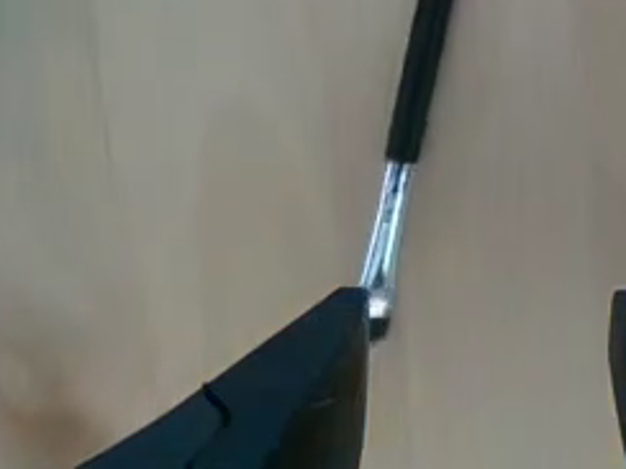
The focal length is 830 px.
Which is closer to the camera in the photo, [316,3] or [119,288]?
[316,3]

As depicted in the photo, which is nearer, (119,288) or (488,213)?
(488,213)

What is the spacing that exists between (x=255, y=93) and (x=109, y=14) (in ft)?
0.11

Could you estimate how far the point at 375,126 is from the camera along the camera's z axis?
0.15 m

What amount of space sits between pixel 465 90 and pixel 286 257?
4.9 centimetres

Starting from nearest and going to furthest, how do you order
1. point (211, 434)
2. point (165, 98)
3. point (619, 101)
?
point (211, 434) < point (619, 101) < point (165, 98)

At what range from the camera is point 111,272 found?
0.18m

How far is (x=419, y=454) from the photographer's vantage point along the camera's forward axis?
0.17 metres

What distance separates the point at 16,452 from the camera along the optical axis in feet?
0.67

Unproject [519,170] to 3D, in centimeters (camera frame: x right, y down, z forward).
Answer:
(3.8, -1.2, 14.8)

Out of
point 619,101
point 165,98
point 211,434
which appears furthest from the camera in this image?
point 165,98

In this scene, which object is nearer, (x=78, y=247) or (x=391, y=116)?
(x=391, y=116)

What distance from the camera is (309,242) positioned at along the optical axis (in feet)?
0.54

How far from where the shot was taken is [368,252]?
0.531 ft

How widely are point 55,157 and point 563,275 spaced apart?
10.7 centimetres

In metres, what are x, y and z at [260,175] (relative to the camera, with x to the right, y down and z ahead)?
(-0.010, -0.012, 0.166)

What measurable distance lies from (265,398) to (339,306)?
2.5 centimetres

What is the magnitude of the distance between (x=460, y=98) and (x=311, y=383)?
0.279ft

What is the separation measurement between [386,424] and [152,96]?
8.1 centimetres

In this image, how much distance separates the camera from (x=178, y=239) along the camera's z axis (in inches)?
6.90

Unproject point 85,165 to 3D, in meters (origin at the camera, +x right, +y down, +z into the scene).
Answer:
(-0.046, -0.015, 0.178)

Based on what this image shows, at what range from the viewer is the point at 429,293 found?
0.525 ft

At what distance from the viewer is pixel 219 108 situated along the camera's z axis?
0.17 metres
